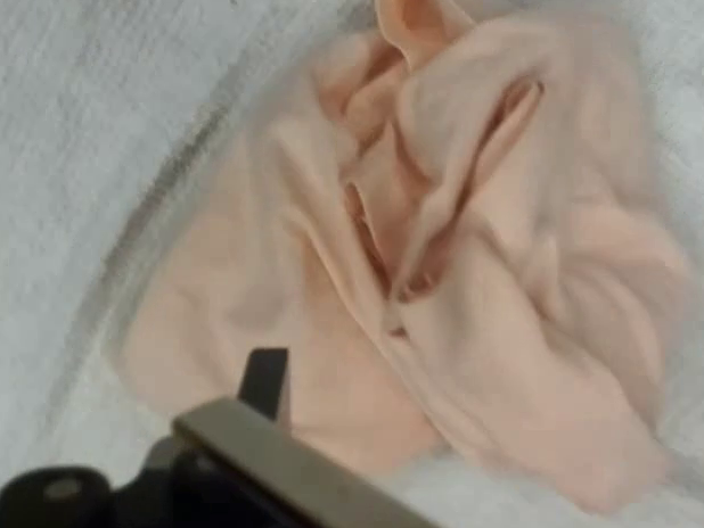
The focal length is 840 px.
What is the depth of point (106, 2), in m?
0.302
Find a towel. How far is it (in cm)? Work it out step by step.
Location: (428, 241)
Endpoints: (219, 166), (679, 303)
Apparent size = √((679 - 219)² + (303 - 166)²) = 480 px
Real size ≈ 18.3 cm
Depth = focal length · real size / apparent size = 840 · 18.3 / 480 = 32.0 cm
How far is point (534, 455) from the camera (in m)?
0.332
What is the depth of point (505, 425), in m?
0.329
